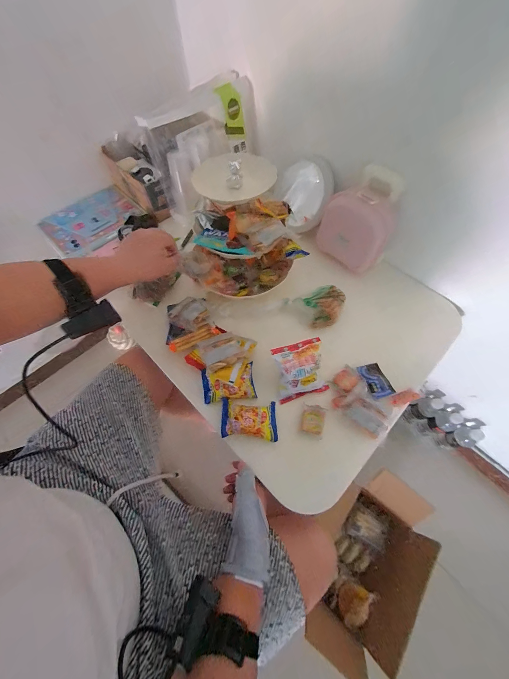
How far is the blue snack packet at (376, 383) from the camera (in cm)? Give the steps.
Endpoints: (365, 364), (386, 397)
True size: about 7.7 cm
Size in pixels = sqrt((386 - 365)^2 + (397 - 364)^2) = 39 px
Focal length: about 260 px
Depth = focal length * true size / size in pixels = 260 * 7.7 / 39 = 51.3 cm
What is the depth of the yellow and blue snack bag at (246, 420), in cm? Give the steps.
Endpoints: (221, 421), (276, 421)
True size: about 10.4 cm
Size in pixels = 276 - 221 = 55 px
Depth = focal length * true size / size in pixels = 260 * 10.4 / 55 = 49.2 cm
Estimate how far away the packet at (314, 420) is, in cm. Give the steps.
Endpoints: (315, 405), (315, 436)
True size: about 5.9 cm
Size in pixels = 436 - 405 = 31 px
Depth = focal length * true size / size in pixels = 260 * 5.9 / 31 = 49.5 cm
